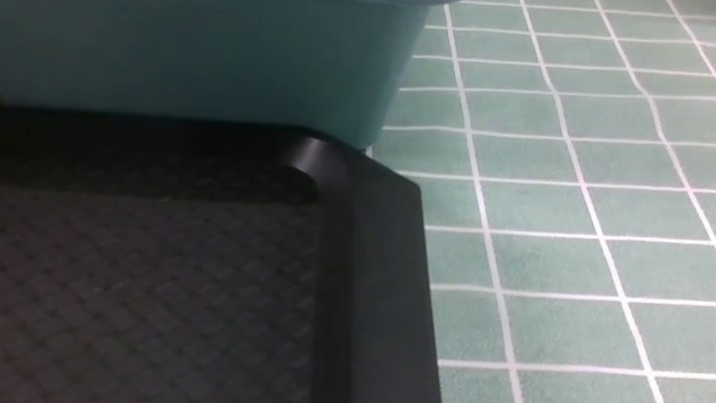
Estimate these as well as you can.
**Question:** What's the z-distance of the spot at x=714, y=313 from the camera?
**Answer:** around 35.4cm

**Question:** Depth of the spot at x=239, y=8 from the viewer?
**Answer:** around 36.5cm

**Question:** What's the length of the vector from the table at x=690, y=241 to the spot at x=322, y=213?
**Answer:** around 15.8cm

